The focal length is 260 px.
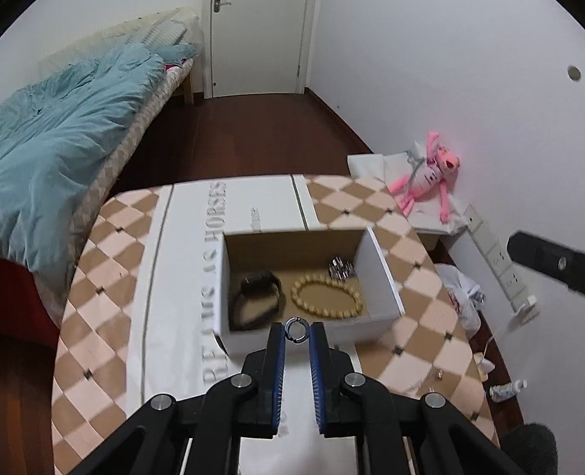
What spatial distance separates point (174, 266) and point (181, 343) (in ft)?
0.369

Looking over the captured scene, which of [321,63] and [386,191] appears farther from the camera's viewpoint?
[321,63]

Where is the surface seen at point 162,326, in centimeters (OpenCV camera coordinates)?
(-15.6, 10.4, 27.1)

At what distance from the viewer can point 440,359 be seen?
0.266 meters

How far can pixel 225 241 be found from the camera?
29.2cm

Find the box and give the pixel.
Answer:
(382,266)

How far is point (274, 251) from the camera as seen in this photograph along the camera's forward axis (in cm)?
31.7

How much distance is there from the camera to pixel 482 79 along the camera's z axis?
56.7 cm

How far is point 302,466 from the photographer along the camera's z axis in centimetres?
18.1

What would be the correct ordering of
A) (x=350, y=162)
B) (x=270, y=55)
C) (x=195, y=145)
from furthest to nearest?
1. (x=270, y=55)
2. (x=195, y=145)
3. (x=350, y=162)

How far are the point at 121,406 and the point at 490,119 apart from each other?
3.526 ft

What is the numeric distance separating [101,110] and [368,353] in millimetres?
820

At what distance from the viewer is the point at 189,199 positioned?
1.398 feet

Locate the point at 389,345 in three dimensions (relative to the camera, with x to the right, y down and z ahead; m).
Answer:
(0.118, 0.128, 0.280)

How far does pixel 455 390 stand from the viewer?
23.6 centimetres

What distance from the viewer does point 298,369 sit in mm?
255

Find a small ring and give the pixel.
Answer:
(296, 329)

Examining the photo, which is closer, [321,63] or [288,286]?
[288,286]

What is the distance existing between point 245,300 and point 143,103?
86.1 cm
